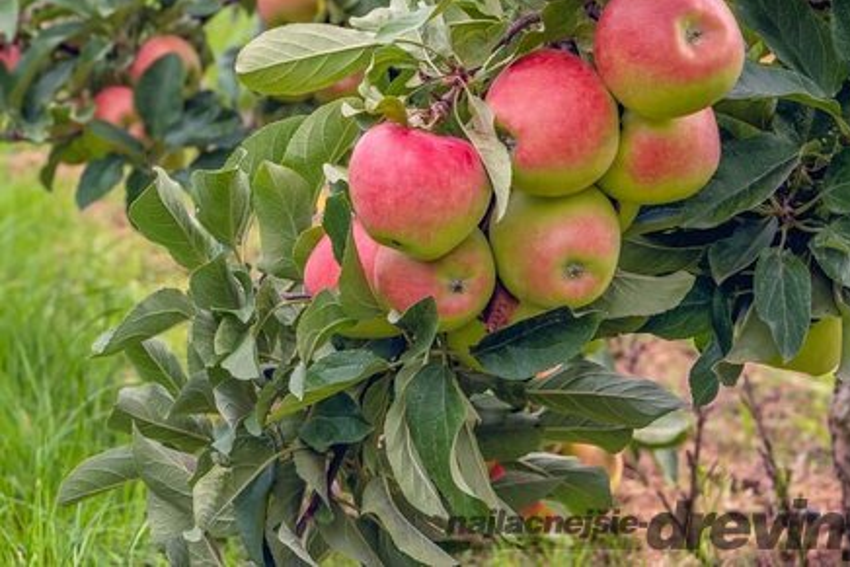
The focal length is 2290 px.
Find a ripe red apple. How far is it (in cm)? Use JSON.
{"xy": [667, 47], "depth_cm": 104.7}
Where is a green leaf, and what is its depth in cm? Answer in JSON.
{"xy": [603, 396], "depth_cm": 127.5}
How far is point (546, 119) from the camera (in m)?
1.062
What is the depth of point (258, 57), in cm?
112.9
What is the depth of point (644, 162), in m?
1.091
